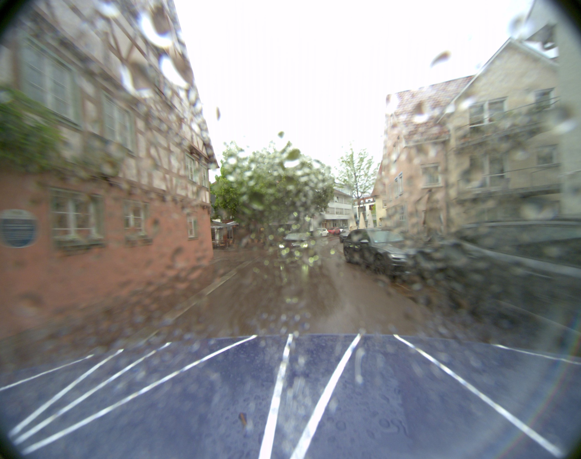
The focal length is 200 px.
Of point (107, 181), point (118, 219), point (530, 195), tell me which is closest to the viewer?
point (107, 181)

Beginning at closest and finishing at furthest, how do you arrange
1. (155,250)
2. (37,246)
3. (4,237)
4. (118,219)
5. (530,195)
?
(4,237) < (37,246) < (118,219) < (155,250) < (530,195)

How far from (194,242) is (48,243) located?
5680mm

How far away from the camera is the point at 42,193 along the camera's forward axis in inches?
146

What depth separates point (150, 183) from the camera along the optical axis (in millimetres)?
6504

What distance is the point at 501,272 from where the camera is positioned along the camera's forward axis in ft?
8.39

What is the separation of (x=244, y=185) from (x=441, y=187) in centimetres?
1404

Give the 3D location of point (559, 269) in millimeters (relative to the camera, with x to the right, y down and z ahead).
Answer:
(4078, 572, 3109)

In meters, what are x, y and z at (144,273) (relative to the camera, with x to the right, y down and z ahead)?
(-4.45, 1.28, 6.19)

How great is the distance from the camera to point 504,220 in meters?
10.8

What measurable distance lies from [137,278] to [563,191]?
11.5 m

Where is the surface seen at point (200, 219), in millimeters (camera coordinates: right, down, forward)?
(-4606, -629, 10260)

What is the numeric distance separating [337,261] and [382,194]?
74.6ft

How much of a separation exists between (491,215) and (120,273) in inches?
647

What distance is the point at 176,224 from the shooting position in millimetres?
8093

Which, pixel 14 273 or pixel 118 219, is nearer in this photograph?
pixel 14 273

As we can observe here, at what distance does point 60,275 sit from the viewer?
3.94 meters

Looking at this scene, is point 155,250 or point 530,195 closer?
point 155,250

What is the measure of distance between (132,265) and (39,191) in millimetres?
2660

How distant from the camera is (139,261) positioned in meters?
6.00

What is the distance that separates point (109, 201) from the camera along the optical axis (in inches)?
200

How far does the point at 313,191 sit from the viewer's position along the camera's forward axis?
25990 mm
